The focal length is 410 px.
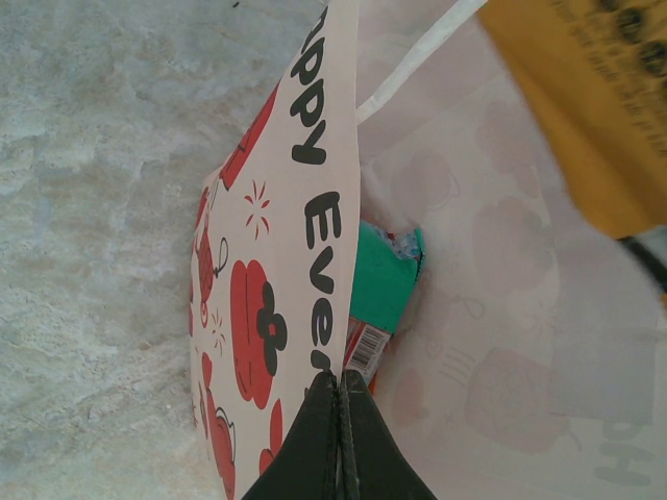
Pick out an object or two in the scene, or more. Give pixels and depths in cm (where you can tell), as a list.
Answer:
- tall white-and-red paper bag (271, 311): 13.1 cm
- teal foil packet (380, 272)
- red barcoded packet (364, 349)

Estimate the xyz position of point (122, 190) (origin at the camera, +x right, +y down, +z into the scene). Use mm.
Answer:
(-165, -49, 319)

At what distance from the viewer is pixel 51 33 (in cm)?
31.8

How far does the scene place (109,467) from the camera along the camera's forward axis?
281 millimetres

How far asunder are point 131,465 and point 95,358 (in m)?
0.080

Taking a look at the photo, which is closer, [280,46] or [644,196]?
[644,196]

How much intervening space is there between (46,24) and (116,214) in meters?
0.160

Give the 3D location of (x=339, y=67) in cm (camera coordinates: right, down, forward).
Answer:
(0.2, -4.6, 10.2)

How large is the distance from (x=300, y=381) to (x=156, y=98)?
12.48 inches

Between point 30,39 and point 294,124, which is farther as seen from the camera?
point 30,39

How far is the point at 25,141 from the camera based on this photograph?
0.297 meters

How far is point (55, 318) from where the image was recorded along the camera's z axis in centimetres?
28.4

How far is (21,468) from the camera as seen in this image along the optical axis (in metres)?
0.262

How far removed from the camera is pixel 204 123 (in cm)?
35.8

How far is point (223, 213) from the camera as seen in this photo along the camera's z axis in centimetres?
18.2

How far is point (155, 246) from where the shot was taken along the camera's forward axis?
0.321 m

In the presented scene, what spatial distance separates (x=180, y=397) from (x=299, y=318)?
0.240 meters

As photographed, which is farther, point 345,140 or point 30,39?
point 30,39
